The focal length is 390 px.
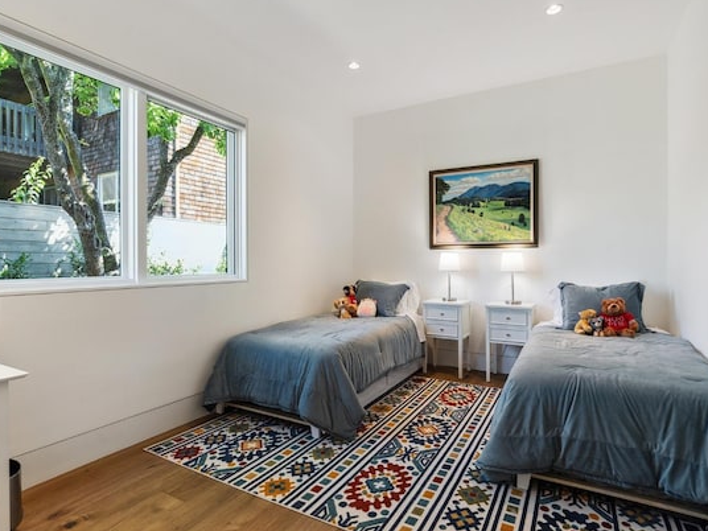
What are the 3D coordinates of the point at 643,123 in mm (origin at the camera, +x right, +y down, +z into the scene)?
(2465, -1207, 3291)

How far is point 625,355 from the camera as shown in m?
2.24

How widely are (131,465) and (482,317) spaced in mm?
3131

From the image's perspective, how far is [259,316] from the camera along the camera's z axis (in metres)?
3.37

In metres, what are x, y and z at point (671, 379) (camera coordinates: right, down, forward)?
(1.46, 0.53, 1.79)

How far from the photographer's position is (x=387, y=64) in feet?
11.2

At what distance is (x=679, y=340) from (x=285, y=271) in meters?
3.07

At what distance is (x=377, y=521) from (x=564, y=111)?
144 inches

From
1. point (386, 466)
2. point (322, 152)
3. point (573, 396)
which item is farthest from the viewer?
point (322, 152)

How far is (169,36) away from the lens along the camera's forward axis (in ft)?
8.65

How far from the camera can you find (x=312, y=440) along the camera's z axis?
247 cm

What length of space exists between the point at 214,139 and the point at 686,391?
10.9 feet

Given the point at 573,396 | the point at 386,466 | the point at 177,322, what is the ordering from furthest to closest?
the point at 177,322, the point at 386,466, the point at 573,396

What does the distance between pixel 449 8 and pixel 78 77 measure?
2345mm

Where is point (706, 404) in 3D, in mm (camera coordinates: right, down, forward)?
(1466, 580, 1611)

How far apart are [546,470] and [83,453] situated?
95.1 inches

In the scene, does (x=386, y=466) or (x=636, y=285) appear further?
(x=636, y=285)

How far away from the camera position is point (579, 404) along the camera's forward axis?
71.0 inches

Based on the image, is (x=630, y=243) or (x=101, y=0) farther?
(x=630, y=243)

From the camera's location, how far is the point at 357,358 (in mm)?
2741

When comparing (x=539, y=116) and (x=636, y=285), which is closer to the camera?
(x=636, y=285)

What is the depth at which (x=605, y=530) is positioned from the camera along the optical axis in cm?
163

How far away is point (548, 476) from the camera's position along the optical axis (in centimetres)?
189
